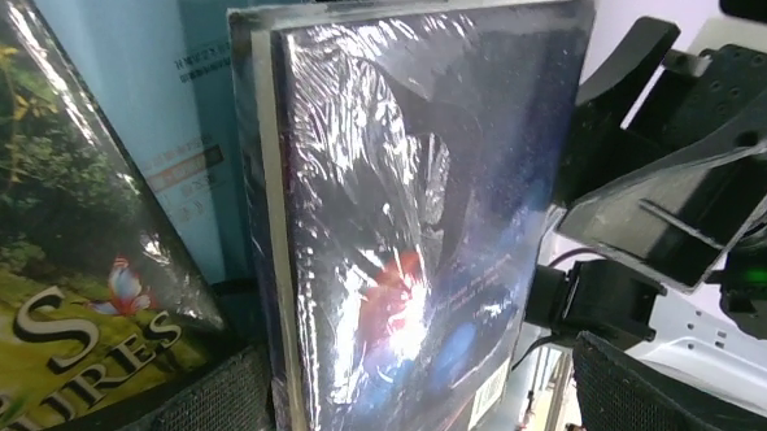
Prompt: Would a small move of the gripper to the camera's left take it farther from the pale blue book at (143, 30)?
Response: No

Prompt: From the viewpoint of someone looking out from the camera, is the pale blue book at (143, 30) on their left or right?
Response: Left

